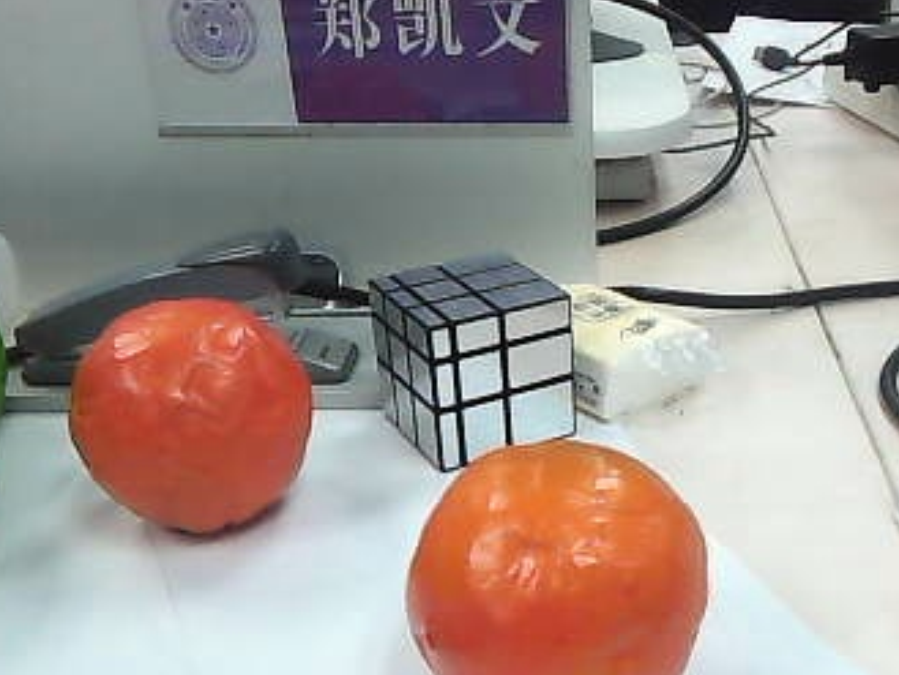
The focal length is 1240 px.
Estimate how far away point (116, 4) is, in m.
0.525
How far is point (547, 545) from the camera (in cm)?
29.2
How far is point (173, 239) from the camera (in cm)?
58.1
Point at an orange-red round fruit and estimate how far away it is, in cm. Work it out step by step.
Pixel: (558, 569)
Endpoints: (418, 542), (695, 634)
Apparent span = √((695 − 418)² + (634 − 542)²) = 292 px
Actual span ≈ 7.2 cm
Distance from the camera = focal length × actual span ÷ apparent span = 1240 × 7.2 ÷ 292 = 30.6 cm
